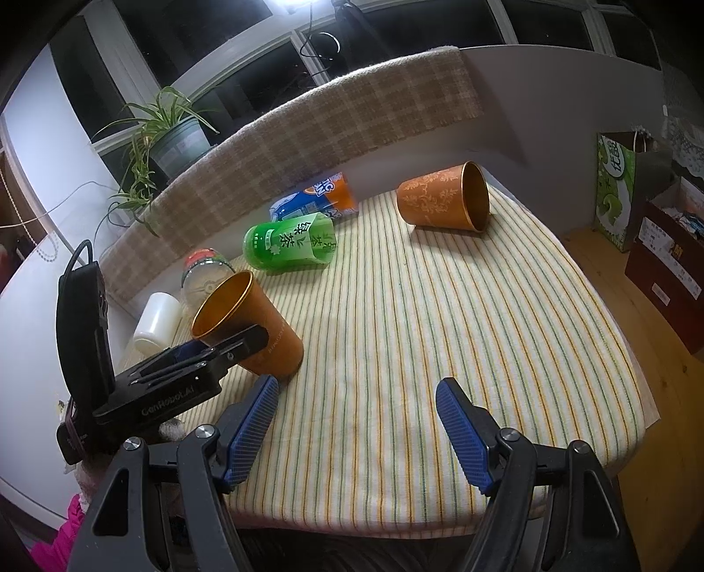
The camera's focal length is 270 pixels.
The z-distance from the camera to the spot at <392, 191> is three hundred ninety-seven millimetres.
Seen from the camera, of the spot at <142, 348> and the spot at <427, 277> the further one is the spot at <142, 348>.
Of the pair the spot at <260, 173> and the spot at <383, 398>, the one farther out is the spot at <260, 173>.
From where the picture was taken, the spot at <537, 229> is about two hundred nineteen millimetres away.
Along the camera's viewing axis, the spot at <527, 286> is one hundred ninety-one millimetres out.
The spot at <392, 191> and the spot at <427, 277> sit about two hundred thirteen millimetres from each other.
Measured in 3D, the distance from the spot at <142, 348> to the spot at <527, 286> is five hundred thirty-five millimetres.
